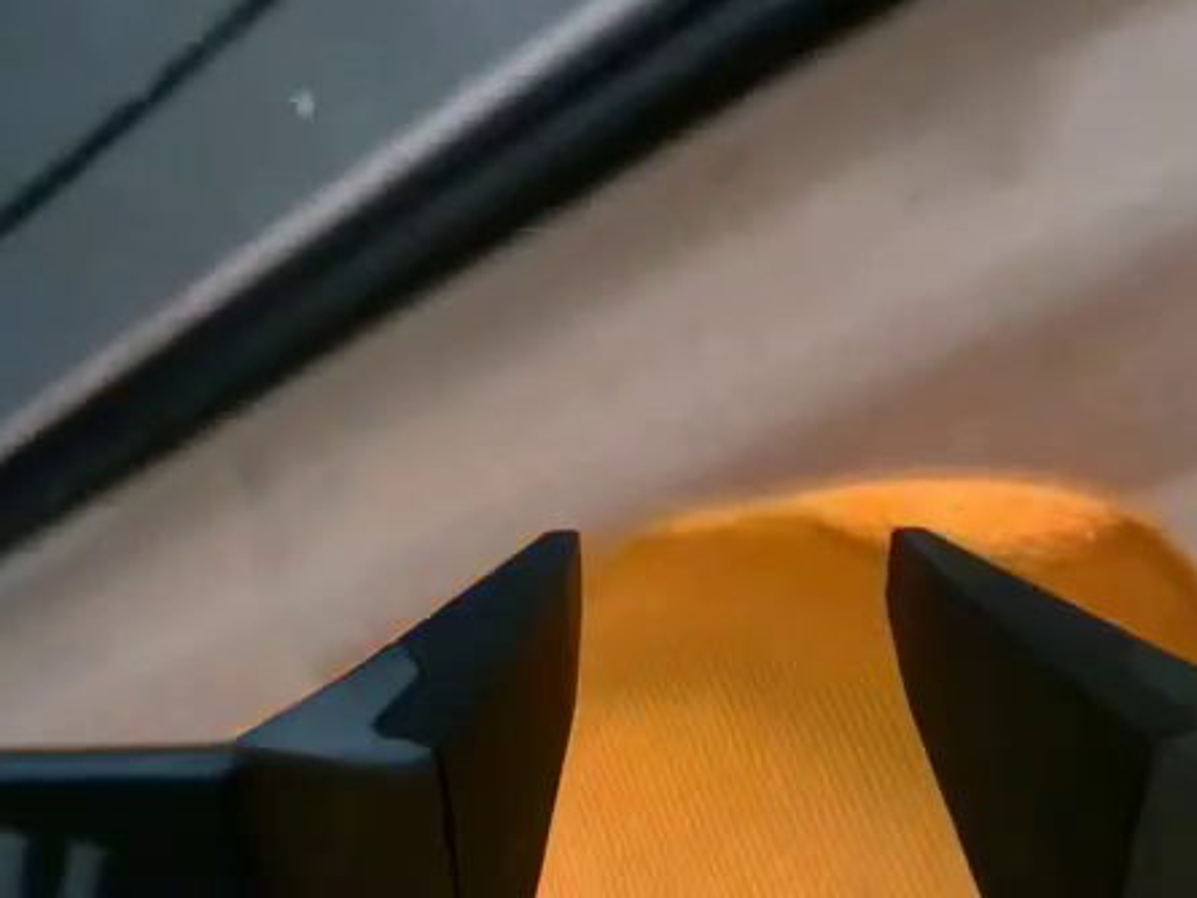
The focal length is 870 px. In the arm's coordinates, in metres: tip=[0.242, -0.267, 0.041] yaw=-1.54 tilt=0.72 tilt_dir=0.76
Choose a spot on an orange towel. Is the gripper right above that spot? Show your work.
Orange towel: at (749, 789)
Where the gripper would land: (864, 562)
Error right in the image ≈ -0.021 m
Error up in the image ≈ -0.040 m
Image right, in the arm's axes = (cos(yaw), sin(yaw)) = (cos(-1.54), sin(-1.54)) = (0.031, -1.000)
Image up, in the arm's axes = (-sin(yaw), cos(yaw)) = (1.000, 0.031)
Move = error right × image right + error up × image up = -0.021 × (0.031, -1.000) + (-0.040) × (1.000, 0.031) = (-0.041, 0.020) m
Goal = tip + move = (0.242, -0.267) + (-0.041, 0.020) = (0.201, -0.247) m
Length of the move = √((-0.041)² + 0.020²) = 0.046 m
Lined up (within 0.02 m)? 0.046 ≥ 0.02, so no
